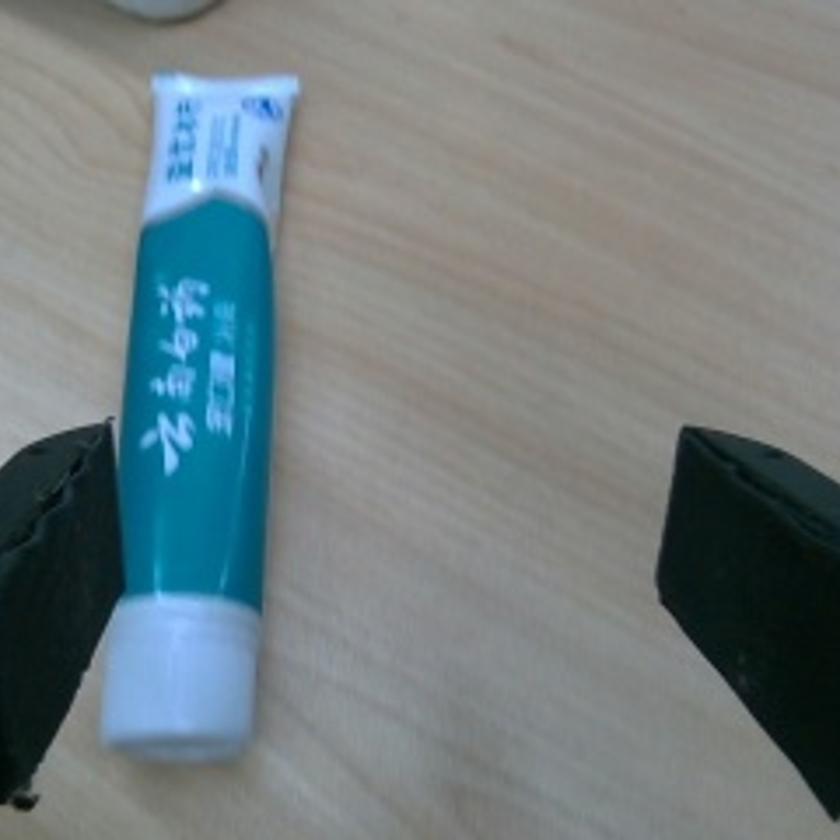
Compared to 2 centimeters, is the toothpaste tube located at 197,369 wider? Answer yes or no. yes
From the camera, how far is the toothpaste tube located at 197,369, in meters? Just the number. 0.166
